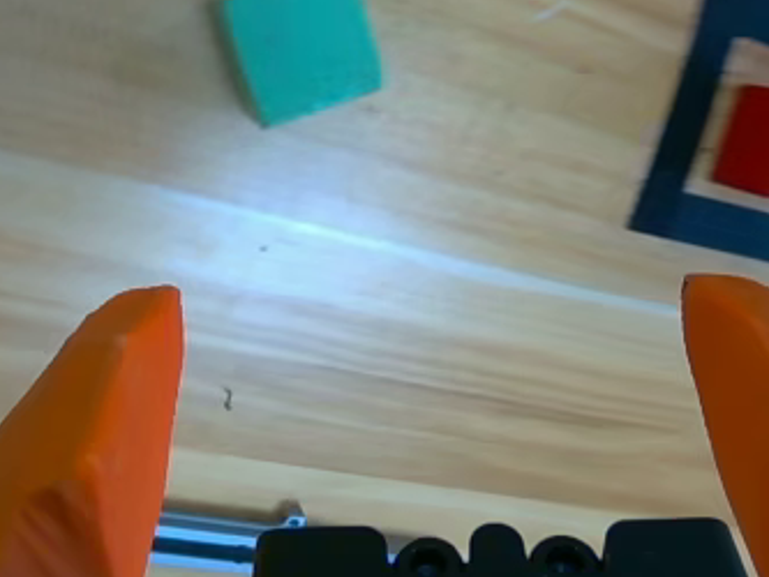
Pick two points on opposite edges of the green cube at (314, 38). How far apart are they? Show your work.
Actual size ≈ 4.0 cm
Opposite edges: (239, 64), (366, 22)
Size in the image = √((366 - 239)² + (64 - 22)²) = 134 px
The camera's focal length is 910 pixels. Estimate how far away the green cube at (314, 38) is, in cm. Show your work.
Depth = focal length · actual size / size in the image = 910 · 4.0 / 134 = 27.2 cm
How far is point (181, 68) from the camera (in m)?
0.30
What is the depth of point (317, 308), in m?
0.33
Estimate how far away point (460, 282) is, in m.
0.34
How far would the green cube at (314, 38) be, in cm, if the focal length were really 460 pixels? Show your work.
Depth = focal length · actual size / size in the image = 460 · 4.0 / 134 = 13.7 cm
